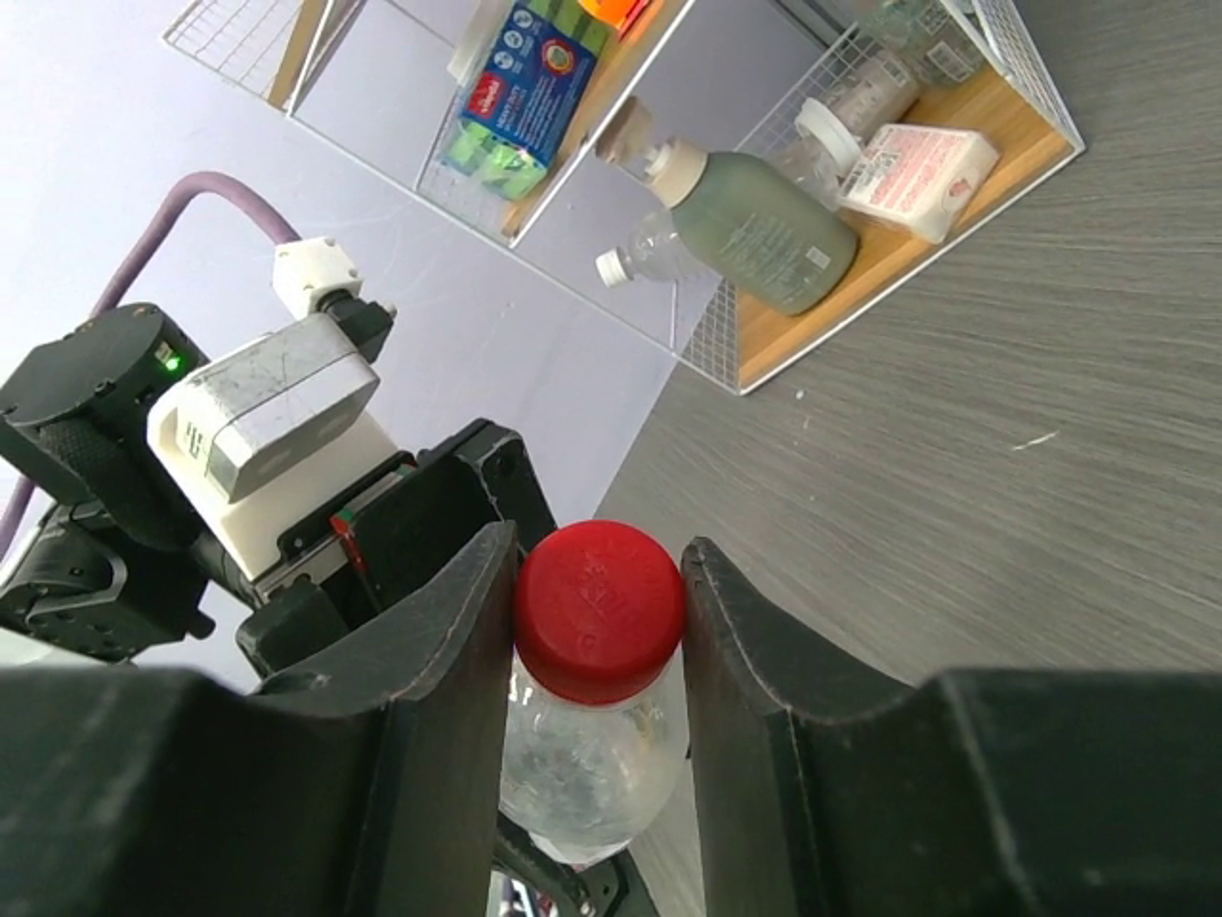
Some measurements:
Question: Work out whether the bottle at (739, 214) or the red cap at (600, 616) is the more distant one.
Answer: I think the bottle.

